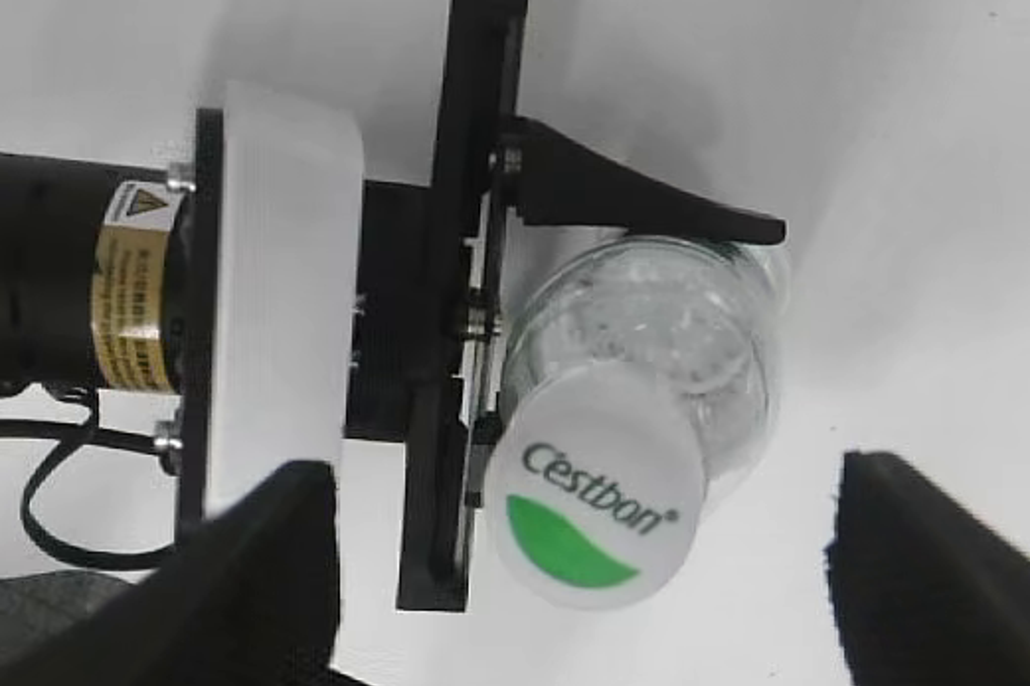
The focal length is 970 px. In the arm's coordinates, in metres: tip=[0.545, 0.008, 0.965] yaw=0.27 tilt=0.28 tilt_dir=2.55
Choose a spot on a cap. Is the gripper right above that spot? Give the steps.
Cap: at (590, 495)
Spot straight below the gripper: (605, 487)
Offset right in the image: about -0.002 m
Offset up in the image: about -0.001 m
Image right, in the arm's axes = (cos(yaw), sin(yaw)) = (cos(0.27), sin(0.27)) = (0.964, 0.267)
Image up, in the arm's axes = (-sin(yaw), cos(yaw)) = (-0.267, 0.964)
Move = offset right * image right + offset up * image up = -0.002 * (0.964, 0.267) + (-0.001) * (-0.267, 0.964) = (-0.002, -0.001) m
New position = tip + move = (0.545, 0.008) + (-0.002, -0.001) = (0.543, 0.007) m
Distance to move = sqrt((-0.002)^2 + (-0.001)^2) = 0.002 m
Lined up (within 0.02 m)? 0.002 < 0.02, so yes
